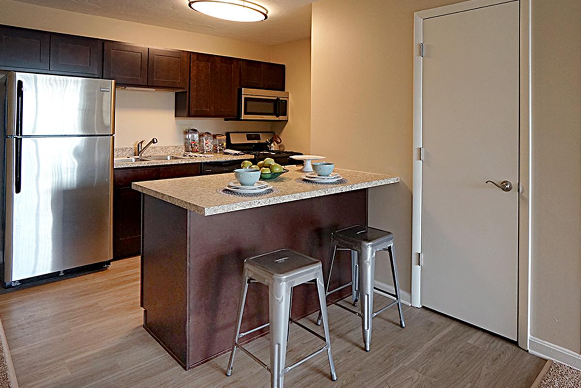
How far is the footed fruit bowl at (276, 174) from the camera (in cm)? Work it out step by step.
Opposite edges: (260, 174), (288, 171)
Physical span ≈ 18.2 cm
Apparent span = sqrt((288 - 260)^2 + (174 - 171)^2) = 28 px
Focal length ≈ 400 px
Distance = focal length * physical span / apparent span = 400 * 18.2 / 28 = 260.0 cm
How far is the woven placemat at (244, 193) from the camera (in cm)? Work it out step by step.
Opposite edges: (220, 192), (274, 191)
Physical span ≈ 30.0 cm
Apparent span = sqrt((274 - 220)^2 + (192 - 191)^2) = 54 px
Distance = focal length * physical span / apparent span = 400 * 30.0 / 54 = 222.2 cm
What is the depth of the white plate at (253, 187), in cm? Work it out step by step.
Opposite edges: (226, 185), (269, 185)
Physical span ≈ 24.6 cm
Apparent span = 269 - 226 = 43 px
Distance = focal length * physical span / apparent span = 400 * 24.6 / 43 = 228.8 cm
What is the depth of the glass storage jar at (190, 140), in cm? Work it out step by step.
Opposite edges: (192, 128), (192, 152)
Physical span ≈ 29.6 cm
Apparent span = 152 - 128 = 24 px
Distance = focal length * physical span / apparent span = 400 * 29.6 / 24 = 493.3 cm
